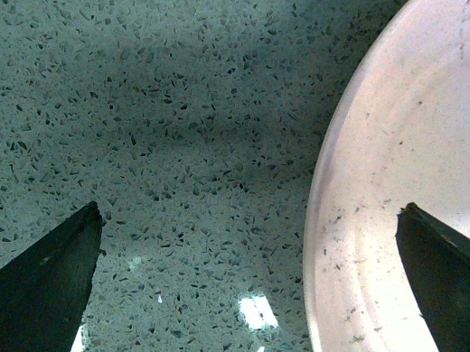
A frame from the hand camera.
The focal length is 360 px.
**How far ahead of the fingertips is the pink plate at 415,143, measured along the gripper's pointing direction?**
roughly 3.9 centimeters

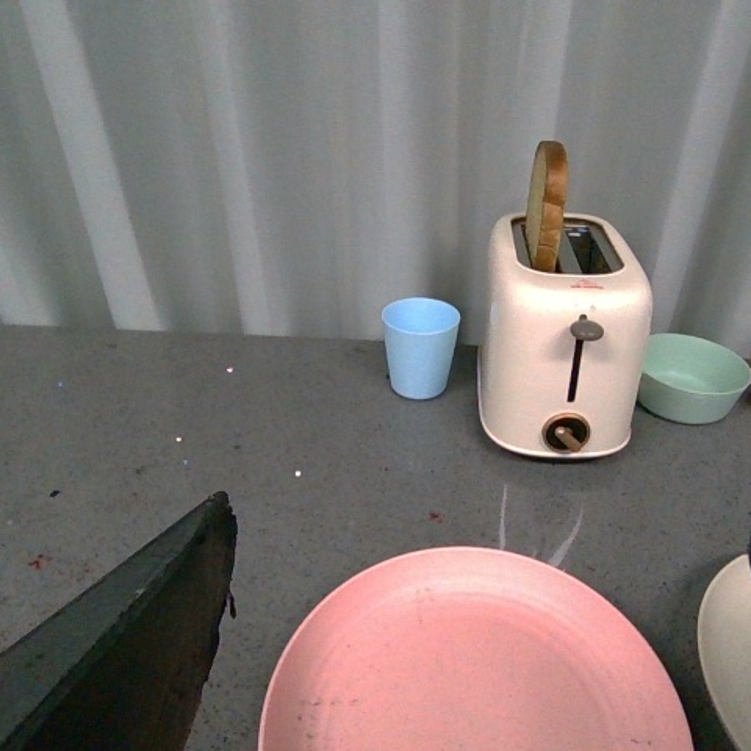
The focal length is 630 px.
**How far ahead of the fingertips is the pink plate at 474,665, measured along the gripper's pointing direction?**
roughly 17.1 centimeters

